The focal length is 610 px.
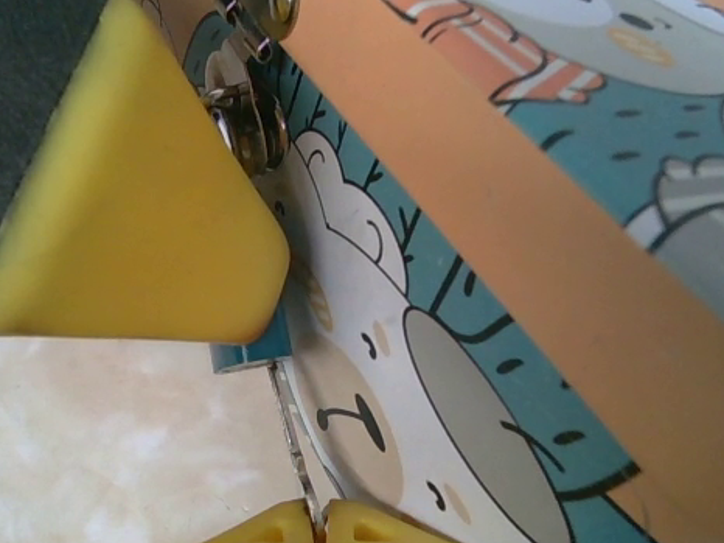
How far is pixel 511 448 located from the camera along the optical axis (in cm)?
6.7

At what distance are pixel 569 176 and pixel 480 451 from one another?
33 millimetres

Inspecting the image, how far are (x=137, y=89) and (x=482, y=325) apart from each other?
0.138 feet

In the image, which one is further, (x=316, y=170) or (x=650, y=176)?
(x=316, y=170)

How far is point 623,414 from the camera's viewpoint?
0.05 m

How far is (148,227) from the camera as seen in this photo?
61 millimetres

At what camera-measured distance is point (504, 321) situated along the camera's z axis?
6.4 cm

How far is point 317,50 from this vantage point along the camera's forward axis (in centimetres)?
7.2

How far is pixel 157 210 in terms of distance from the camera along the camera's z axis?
6.1cm

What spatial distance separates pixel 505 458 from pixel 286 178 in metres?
0.05

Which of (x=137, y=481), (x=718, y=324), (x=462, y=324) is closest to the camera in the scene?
(x=718, y=324)

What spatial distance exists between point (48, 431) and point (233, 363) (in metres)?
0.12

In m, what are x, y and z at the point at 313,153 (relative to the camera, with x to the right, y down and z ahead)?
(-0.007, -0.016, 0.085)

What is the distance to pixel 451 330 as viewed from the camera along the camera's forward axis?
0.07 meters

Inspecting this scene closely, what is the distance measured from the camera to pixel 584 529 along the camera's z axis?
0.06 metres

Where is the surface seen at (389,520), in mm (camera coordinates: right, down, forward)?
(4, 34, 82)

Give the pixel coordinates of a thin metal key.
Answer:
(292, 447)
